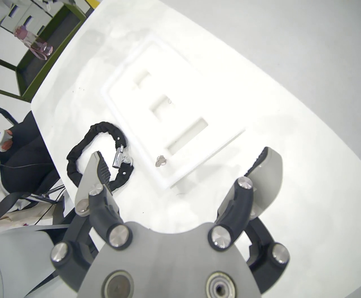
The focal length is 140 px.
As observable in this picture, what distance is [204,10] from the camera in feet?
1.000

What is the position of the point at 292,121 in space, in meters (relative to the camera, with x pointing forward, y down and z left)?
(0.233, -0.044, -0.220)

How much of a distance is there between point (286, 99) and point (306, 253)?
0.284 metres

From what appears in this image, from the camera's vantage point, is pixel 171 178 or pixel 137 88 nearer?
pixel 171 178

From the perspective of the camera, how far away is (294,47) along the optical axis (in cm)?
23.7

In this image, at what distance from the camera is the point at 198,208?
285 mm

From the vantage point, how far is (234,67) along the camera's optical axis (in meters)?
0.268

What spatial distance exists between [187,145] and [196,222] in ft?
0.545

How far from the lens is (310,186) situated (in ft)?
0.715

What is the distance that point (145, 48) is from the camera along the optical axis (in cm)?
32.8

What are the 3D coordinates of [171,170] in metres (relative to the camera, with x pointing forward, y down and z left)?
(0.272, 0.051, 0.005)

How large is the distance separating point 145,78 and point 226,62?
18.1 cm

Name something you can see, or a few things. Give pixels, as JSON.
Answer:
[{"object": "key", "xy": [161, 161]}]

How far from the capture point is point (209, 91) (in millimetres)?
264

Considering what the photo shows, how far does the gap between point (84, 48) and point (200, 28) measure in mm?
390

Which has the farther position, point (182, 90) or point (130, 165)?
point (130, 165)

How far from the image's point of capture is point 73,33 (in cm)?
70.8

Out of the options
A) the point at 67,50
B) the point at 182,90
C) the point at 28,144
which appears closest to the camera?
the point at 182,90
